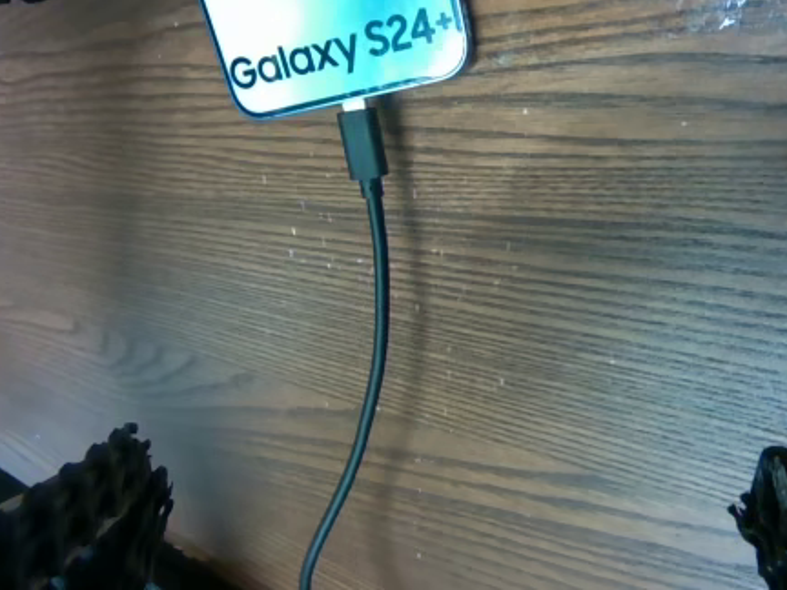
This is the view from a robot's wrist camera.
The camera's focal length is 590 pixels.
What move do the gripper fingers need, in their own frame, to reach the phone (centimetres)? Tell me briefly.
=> Roughly 3.7 cm left, 6.4 cm up and 10.5 cm forward.
